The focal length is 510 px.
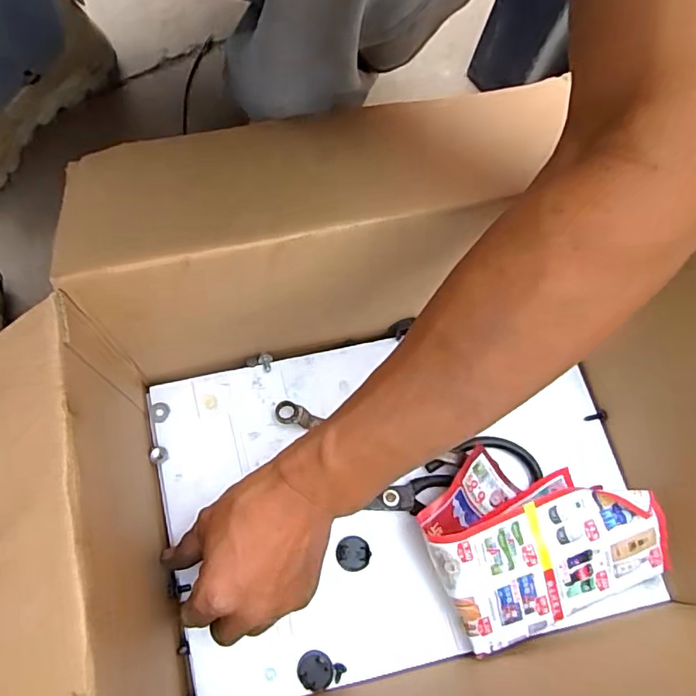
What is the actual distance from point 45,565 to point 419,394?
20.3 cm

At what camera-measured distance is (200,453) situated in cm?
41.2

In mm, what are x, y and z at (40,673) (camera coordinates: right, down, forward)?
(-141, 150, 210)

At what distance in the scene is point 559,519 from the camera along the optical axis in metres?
0.369

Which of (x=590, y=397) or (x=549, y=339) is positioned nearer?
(x=549, y=339)

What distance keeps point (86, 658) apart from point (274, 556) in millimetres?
123

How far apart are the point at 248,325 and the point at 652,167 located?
251 millimetres

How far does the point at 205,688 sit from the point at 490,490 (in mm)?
265

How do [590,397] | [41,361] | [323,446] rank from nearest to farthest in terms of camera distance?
[41,361], [323,446], [590,397]

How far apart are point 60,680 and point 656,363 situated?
422 mm

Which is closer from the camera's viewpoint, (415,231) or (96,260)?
(96,260)

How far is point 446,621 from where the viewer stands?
0.393 meters

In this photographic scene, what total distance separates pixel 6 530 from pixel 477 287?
268mm

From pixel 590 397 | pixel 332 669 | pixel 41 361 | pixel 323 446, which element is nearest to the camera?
pixel 41 361

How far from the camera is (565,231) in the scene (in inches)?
9.11

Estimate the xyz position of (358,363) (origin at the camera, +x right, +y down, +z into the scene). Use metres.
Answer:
(0.008, 0.014, 0.455)

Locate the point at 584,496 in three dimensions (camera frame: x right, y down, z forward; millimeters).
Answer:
(168, 108, 380)

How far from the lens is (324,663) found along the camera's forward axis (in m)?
0.364

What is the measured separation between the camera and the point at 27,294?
1.570 feet

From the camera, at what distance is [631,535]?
0.383 meters

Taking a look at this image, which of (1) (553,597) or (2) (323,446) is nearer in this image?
(2) (323,446)

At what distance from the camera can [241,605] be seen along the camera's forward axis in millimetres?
293

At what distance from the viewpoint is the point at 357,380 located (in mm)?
449
